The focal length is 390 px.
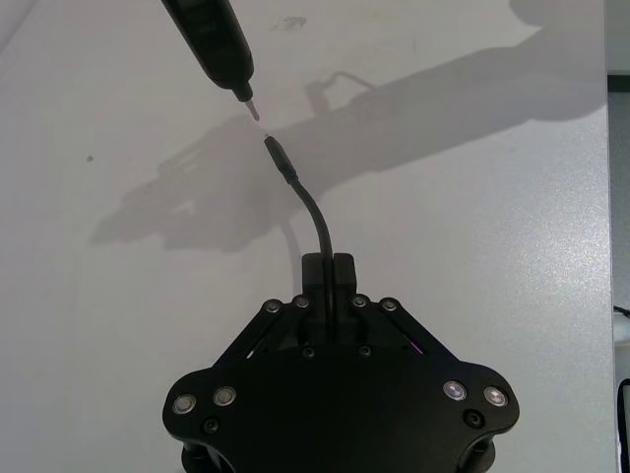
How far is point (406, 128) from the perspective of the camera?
9.99 inches

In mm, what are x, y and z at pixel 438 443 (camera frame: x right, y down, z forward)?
(27, 48, 86)

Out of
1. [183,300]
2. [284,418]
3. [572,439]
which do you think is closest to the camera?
[284,418]

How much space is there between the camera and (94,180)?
25.2cm

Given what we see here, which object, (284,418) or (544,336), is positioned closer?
(284,418)

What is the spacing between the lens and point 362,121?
26.0cm

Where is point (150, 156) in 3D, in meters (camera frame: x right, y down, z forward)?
(-0.112, -0.050, 0.259)

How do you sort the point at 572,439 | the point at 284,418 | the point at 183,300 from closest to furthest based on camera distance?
1. the point at 284,418
2. the point at 572,439
3. the point at 183,300

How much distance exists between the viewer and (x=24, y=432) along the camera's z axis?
0.597 feet

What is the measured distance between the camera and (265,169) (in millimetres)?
243

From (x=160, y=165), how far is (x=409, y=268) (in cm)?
17.1

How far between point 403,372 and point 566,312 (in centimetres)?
12.6

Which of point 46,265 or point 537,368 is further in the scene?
point 46,265

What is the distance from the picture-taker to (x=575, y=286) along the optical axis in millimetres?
190

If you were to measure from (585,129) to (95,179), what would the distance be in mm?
316

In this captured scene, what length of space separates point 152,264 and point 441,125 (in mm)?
198

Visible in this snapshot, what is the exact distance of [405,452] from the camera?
0.084 metres

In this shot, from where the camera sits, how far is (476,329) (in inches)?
7.17

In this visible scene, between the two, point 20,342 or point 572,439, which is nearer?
point 572,439

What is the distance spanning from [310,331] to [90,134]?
236 mm

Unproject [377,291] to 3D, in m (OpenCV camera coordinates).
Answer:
(0.031, 0.030, 0.195)

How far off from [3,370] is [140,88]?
0.212m

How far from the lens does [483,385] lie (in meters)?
0.100
